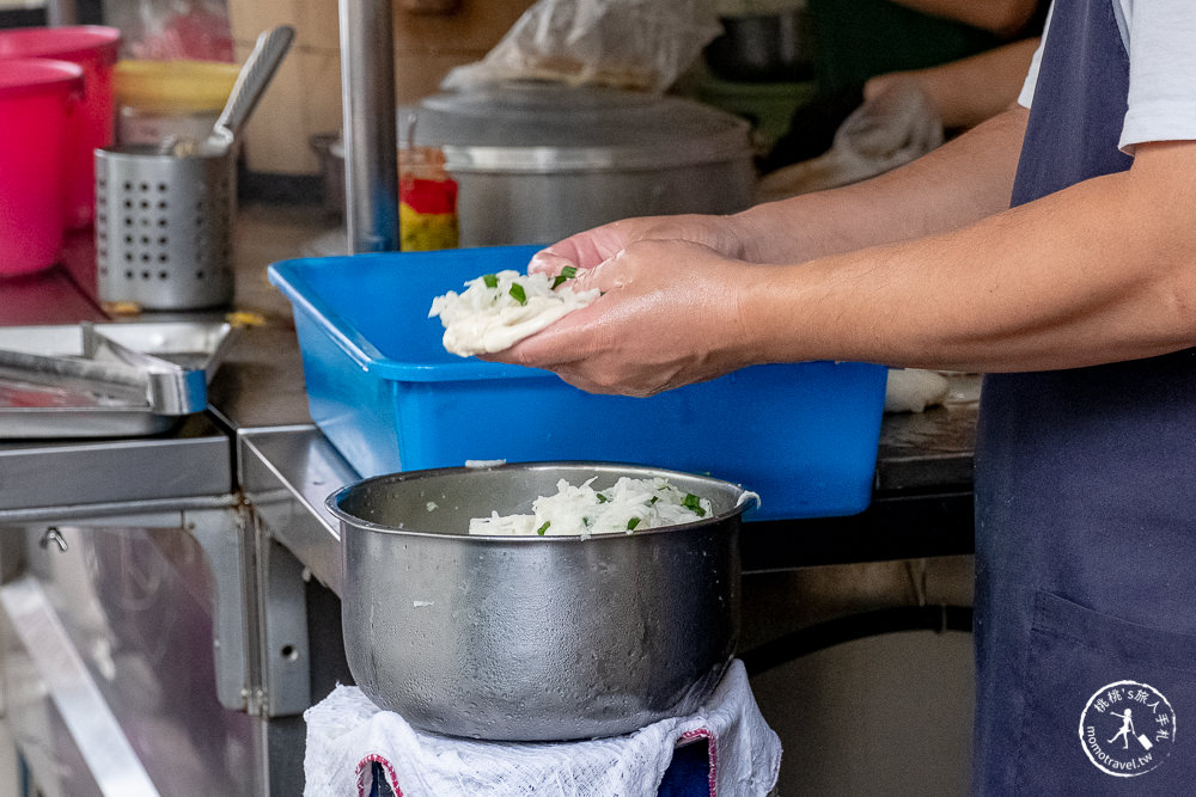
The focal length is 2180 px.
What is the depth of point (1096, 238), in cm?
127.4
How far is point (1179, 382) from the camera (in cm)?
137.4
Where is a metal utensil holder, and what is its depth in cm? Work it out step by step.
Pixel: (164, 227)
Edges: (151, 145), (177, 308)
Span in the image = √((177 - 151)² + (308 - 145)²) = 165 px
True span ≈ 16.0 cm
Depth = focal length · true span / span in the image = 2180 · 16.0 / 165 = 211.4 cm
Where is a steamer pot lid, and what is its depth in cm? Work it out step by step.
Pixel: (571, 127)
Edges: (398, 122), (748, 134)
Span in the image = √((748 - 398)² + (134 - 122)²) = 350 px
True span ≈ 33.8 cm
Depth = focal length · true span / span in the image = 2180 · 33.8 / 350 = 210.5 cm
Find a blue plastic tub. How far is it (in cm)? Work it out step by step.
Pixel: (547, 414)
Edges: (298, 332), (872, 461)
Span in the image = √((872 - 298)² + (461 - 332)²) = 588 px
True span ≈ 42.3 cm
Depth = focal length · true span / span in the image = 2180 · 42.3 / 588 = 156.8 cm
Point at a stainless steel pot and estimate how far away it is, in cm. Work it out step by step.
Pixel: (532, 606)
Edges: (342, 592), (737, 620)
Span in the image = √((737 - 342)² + (620 - 592)²) = 396 px
True span ≈ 23.9 cm
Depth = focal length · true span / span in the image = 2180 · 23.9 / 396 = 131.6 cm
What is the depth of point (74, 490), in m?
1.698
